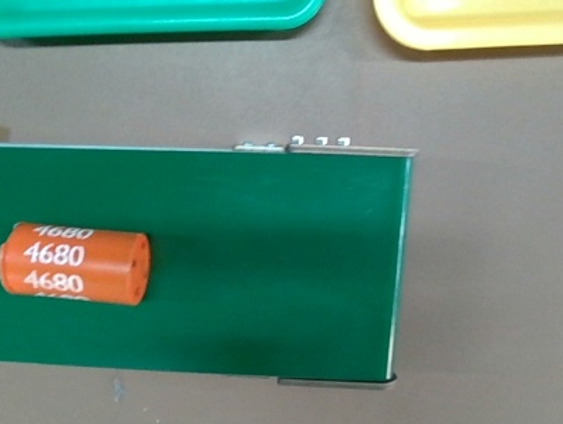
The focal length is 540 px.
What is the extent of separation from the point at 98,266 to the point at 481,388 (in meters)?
0.316

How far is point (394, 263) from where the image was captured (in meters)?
0.350

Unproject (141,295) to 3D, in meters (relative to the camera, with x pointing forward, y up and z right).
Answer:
(0.337, -0.053, -0.089)

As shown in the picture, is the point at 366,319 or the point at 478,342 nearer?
the point at 366,319

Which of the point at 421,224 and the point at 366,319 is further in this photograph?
the point at 421,224

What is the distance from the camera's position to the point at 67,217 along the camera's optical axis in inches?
13.62

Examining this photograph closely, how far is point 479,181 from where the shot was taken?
409 mm

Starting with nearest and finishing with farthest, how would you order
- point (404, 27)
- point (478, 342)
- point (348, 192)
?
1. point (348, 192)
2. point (404, 27)
3. point (478, 342)

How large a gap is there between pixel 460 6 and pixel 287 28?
0.122 meters

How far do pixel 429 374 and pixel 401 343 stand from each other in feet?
0.118

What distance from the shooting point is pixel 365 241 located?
0.347 meters

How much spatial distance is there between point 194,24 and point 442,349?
1.006 feet

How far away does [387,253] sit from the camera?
0.349 m

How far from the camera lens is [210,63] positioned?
400 mm

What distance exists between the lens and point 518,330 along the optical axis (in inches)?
16.80

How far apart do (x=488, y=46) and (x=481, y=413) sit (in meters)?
0.285

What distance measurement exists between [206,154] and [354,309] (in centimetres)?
13.8

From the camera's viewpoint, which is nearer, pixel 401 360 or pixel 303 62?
pixel 303 62

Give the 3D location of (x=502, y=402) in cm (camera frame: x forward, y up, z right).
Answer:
(43.6, -15.6, 18.1)

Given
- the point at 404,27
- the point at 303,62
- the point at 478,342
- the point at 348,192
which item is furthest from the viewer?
the point at 478,342

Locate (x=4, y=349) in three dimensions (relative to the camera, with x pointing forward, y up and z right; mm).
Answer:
(360, -95, -192)

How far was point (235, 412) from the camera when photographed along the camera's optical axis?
0.442m

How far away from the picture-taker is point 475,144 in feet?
1.330
